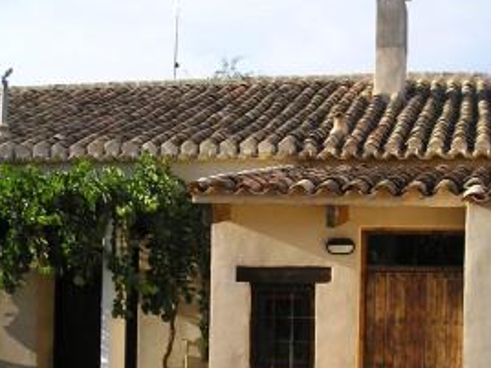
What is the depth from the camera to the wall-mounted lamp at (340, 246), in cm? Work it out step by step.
Opposite edges: (325, 246), (355, 246)
Real size across the line of sight: about 31.1 cm
Size in pixels = 355 - 325 = 30 px
Focal length: about 910 px
Depth = focal length * real size / size in pixels = 910 * 31.1 / 30 = 943.4 cm
